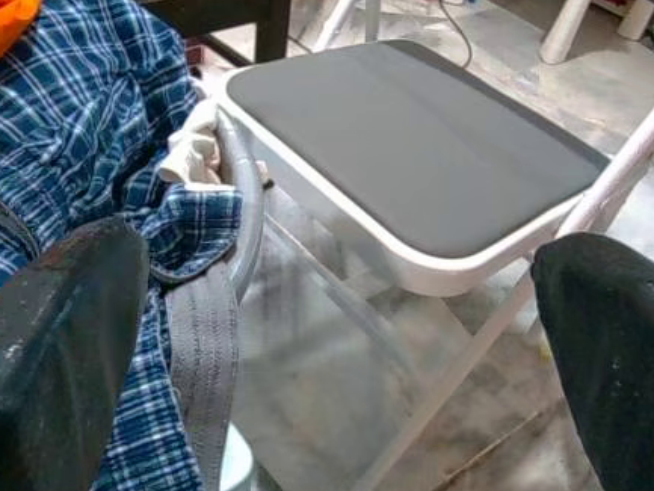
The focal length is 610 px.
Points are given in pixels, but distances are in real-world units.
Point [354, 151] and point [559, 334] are 22.5 inches apart.
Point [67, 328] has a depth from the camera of 2.7 inches.
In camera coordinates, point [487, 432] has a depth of 36.9 inches.
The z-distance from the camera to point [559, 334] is 3.8 inches.
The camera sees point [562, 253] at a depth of 3.9 inches.
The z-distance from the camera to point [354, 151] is 25.9 inches.
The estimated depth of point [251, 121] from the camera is 26.4 inches.
